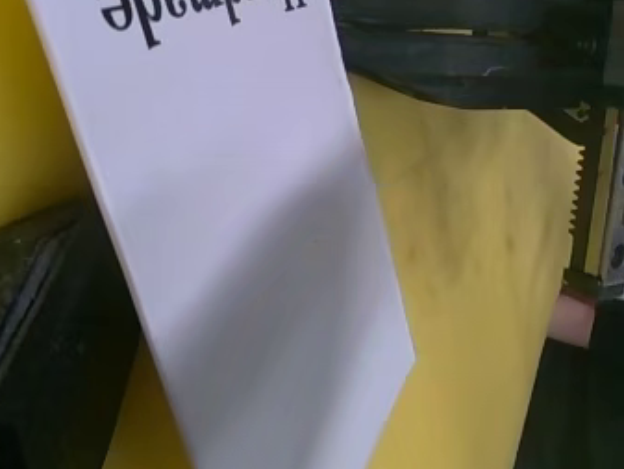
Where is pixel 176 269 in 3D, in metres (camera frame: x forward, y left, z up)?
(0.077, 0.014, -0.004)

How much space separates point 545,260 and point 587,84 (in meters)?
0.170

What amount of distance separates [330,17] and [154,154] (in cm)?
5.2

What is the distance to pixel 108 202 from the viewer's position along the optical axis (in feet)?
0.229

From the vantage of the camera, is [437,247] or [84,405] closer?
[84,405]

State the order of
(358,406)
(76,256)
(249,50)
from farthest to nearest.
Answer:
(358,406)
(249,50)
(76,256)

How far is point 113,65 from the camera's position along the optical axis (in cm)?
7.3

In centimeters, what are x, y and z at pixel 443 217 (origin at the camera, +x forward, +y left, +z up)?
(20.0, -3.6, 0.5)

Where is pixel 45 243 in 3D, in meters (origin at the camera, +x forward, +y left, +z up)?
(0.071, 0.026, -0.001)

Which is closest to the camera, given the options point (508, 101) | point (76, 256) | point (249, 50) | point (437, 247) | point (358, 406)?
point (76, 256)

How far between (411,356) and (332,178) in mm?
44

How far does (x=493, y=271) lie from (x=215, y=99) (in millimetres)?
173

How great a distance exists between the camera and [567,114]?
6.55 inches

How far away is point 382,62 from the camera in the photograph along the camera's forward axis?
5.27 inches

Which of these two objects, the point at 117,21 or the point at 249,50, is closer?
the point at 117,21

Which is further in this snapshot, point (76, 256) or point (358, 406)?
point (358, 406)

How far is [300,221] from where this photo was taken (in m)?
0.103

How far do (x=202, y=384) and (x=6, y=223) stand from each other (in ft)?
0.086

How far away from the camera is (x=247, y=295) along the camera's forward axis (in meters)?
0.088

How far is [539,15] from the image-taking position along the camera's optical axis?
0.485ft

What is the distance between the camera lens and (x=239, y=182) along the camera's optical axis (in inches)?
3.50

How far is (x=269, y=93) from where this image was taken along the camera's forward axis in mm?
97
